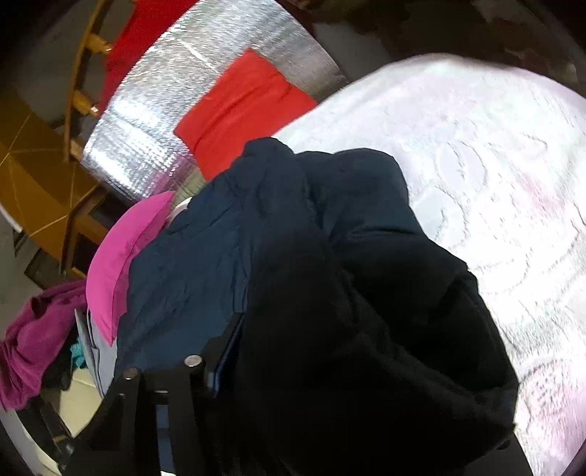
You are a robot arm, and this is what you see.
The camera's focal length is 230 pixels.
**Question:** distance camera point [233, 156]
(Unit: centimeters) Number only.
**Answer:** 54.3

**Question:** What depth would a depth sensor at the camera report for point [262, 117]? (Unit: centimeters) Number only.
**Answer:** 51.0

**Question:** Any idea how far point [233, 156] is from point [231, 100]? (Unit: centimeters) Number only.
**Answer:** 19.9

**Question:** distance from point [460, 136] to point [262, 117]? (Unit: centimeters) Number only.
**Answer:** 51.5

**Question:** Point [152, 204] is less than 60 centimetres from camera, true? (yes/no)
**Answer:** yes

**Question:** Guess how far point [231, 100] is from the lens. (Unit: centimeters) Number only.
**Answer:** 53.5

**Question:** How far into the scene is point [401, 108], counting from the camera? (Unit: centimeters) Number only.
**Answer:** 20.5

